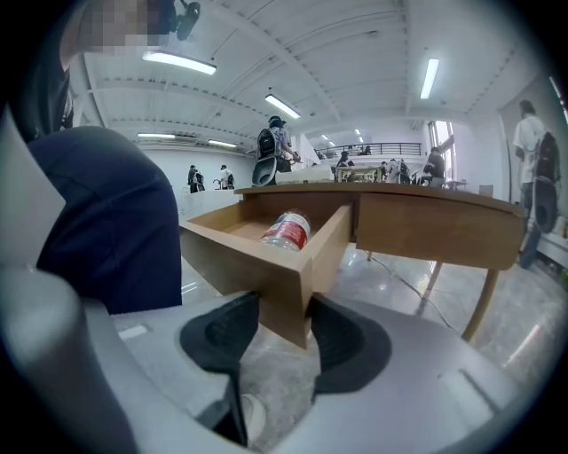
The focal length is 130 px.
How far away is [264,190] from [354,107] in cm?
452.0

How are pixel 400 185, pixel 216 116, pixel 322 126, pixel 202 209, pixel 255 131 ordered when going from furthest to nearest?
pixel 255 131
pixel 322 126
pixel 216 116
pixel 202 209
pixel 400 185

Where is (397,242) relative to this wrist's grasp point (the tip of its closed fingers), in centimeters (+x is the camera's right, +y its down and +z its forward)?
(20.9, -2.2, 9.3)

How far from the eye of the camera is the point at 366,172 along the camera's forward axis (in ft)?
3.408

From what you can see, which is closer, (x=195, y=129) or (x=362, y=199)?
(x=362, y=199)

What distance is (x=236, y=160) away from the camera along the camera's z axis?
19.630ft

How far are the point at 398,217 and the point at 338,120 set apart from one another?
15.301 feet

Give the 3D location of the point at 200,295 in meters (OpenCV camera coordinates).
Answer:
(-0.414, 0.344, 0.543)

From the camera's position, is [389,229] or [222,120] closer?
[389,229]

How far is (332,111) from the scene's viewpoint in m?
2.891

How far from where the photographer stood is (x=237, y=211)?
40.8 centimetres

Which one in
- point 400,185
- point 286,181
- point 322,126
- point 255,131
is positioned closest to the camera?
point 400,185

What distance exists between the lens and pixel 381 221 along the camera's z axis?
20.9cm

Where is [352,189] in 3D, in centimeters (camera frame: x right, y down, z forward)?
(11.7, -6.2, 21.4)

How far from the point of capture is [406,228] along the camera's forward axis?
185 mm

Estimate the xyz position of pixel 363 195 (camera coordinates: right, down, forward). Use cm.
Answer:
(13.9, -5.3, 21.5)

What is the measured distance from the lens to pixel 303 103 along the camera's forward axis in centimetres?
285.1

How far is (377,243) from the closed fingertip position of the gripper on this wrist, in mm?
215

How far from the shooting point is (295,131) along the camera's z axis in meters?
4.268

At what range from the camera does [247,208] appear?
1.415 ft

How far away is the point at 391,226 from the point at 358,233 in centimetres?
6.2

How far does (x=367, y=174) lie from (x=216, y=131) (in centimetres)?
527.9

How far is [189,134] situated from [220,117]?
1.523 meters

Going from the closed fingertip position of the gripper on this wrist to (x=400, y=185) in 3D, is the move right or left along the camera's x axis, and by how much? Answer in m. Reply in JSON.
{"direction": "right", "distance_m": 0.189}

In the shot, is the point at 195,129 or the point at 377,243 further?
the point at 195,129

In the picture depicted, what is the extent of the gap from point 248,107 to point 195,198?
2925 millimetres
